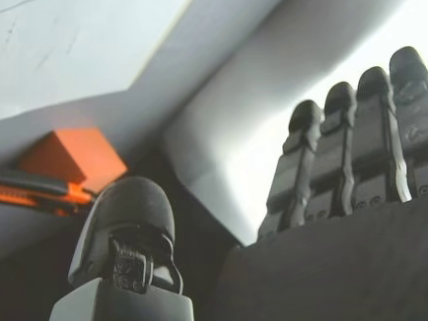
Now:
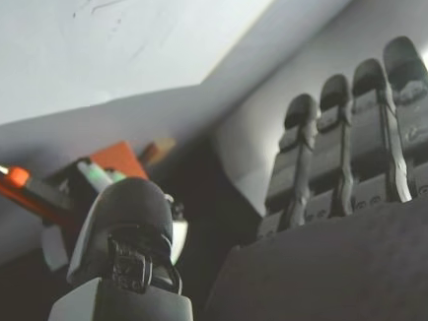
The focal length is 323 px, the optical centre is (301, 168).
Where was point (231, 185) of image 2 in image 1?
[184, 189]
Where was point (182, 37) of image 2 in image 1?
[93, 43]
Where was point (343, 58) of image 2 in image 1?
[285, 59]
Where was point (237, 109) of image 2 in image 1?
[181, 112]
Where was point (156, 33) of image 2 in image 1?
[59, 41]
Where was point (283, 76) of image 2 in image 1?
[224, 76]
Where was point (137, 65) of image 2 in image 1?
[46, 74]
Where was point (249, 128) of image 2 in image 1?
[195, 130]
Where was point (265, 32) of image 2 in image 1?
[193, 33]
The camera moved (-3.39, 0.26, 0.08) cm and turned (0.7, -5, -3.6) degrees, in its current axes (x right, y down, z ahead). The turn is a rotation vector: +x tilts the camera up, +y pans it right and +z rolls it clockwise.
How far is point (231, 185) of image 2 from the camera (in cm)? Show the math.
Match in image 1: (184, 189)
Lens distortion: small
With the camera's turn undone = (184, 189) rotated by (-0.7, 5, 3.6) degrees = (214, 186)
Shift in x = 214 - 231 = -17 px
Pixels from centre = 214 - 301 = -87 px
Depth = (focal length * move right - pixels from centre * move ahead) / shift = (323 * (-3.39) - (-87) * 0.08) / (-17) = (-1094.97 - (-6.96)) / (-17) = -1088.01 / (-17) = 64.0 cm
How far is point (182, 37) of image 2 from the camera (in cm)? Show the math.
Match in image 1: (93, 43)
Lens distortion: small
With the camera's turn undone = (93, 43) rotated by (-0.7, 5, 3.6) degrees = (139, 42)
Shift in x = 139 - 182 = -43 px
Pixels from centre = 139 - 301 = -162 px
Depth = (focal length * move right - pixels from centre * move ahead) / shift = (323 * (-3.39) - (-162) * 0.08) / (-43) = (-1094.97 - (-12.96)) / (-43) = -1082.01 / (-43) = 25.2 cm
